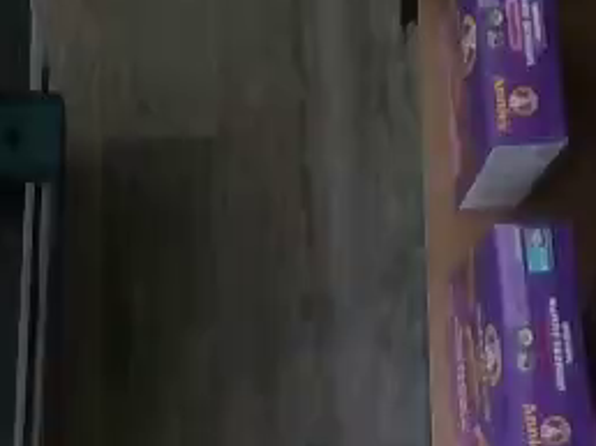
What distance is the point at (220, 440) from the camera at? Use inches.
39.6
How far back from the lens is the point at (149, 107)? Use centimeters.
105.6
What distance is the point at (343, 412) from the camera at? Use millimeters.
1012
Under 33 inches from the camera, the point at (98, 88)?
no
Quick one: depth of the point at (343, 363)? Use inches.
40.1
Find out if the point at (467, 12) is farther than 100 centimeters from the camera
no
